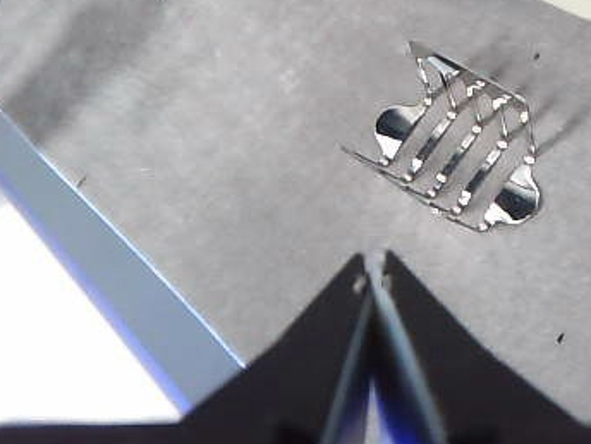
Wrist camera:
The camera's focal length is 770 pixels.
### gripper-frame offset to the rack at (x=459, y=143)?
Right 51mm, down 108mm and forward 324mm.

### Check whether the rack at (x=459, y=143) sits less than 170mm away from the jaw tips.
No.

